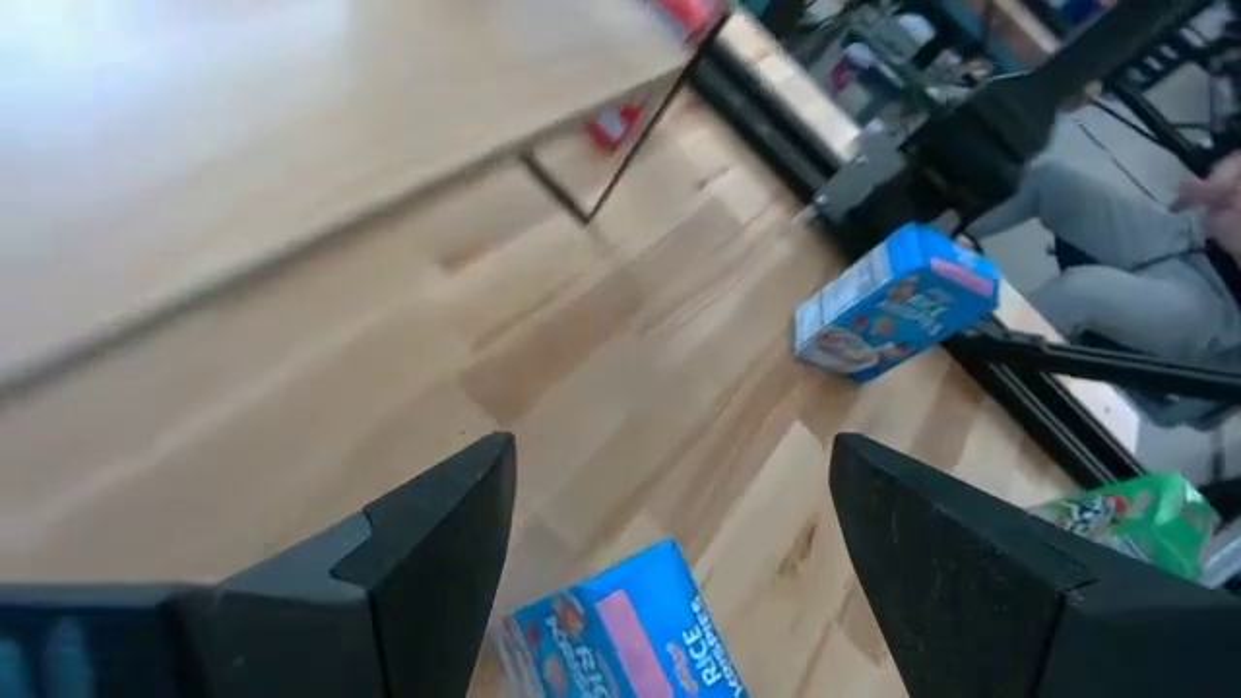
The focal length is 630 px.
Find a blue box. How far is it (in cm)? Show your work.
Pixel: (916, 291)
Opposite edges: (807, 362), (972, 252)
Size in the image = sqrt((972 - 807)**2 + (362 - 252)**2) = 198 px
Actual size ~ 13.6 cm
Distance from the camera = focal length * actual size / size in the image = 630 * 13.6 / 198 = 43.3 cm
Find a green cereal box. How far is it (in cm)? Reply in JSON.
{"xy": [1148, 516], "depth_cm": 39.4}
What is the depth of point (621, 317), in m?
0.426
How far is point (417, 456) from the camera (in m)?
0.323
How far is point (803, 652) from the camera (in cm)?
37.2
